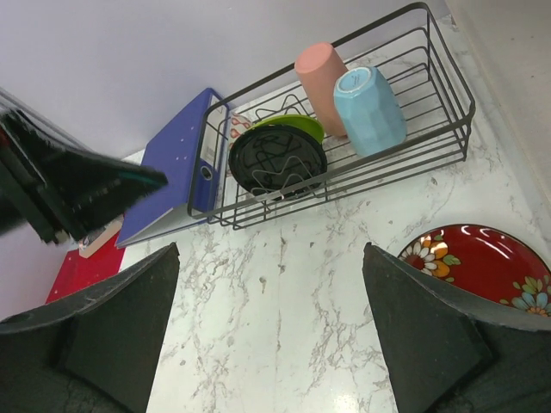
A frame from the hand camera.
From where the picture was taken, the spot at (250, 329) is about 49 cm away.
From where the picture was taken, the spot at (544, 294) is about 32 cm away.
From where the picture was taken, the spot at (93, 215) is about 26 cm away.
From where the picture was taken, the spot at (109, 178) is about 27 cm away.
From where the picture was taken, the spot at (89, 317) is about 8 cm away.
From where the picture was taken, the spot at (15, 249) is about 78 cm away.
